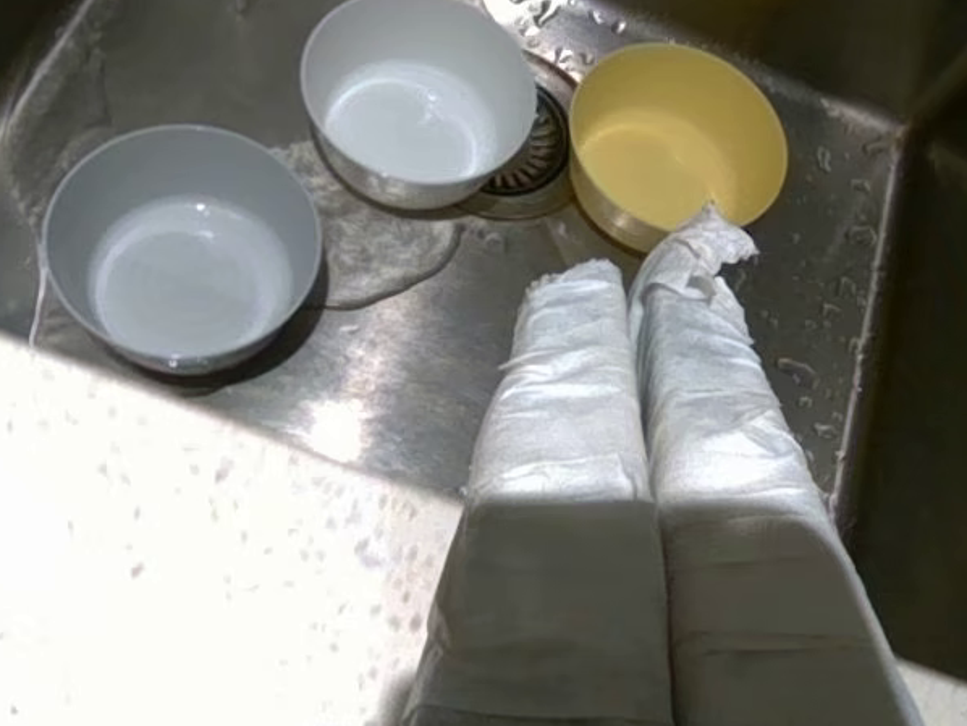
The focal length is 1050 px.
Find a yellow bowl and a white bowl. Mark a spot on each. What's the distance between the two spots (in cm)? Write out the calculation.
Yellow bowl: pixel (675, 123), depth ≈ 58.4 cm
White bowl: pixel (416, 80), depth ≈ 57.1 cm
Offset in the image plane ≈ 14.5 cm
Depth offset = 58.4 − 57.1 = 1.3 cm
Distance = √(offset in the image plane² + depth offset²) = √(14.5² + 1.3²) = 14.6 cm
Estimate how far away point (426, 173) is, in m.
0.554
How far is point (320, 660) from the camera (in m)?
0.242
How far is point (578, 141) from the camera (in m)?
0.572
